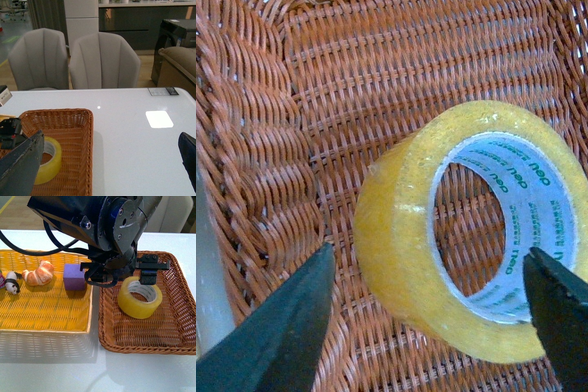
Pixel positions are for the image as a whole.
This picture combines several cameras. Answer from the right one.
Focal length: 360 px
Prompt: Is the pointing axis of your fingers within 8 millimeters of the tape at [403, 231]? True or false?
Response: false

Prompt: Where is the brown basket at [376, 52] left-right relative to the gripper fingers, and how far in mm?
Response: left 19

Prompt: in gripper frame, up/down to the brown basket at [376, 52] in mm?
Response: up 30

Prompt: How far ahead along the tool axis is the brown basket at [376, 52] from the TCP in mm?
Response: 145

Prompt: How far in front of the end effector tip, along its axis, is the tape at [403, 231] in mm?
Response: 35

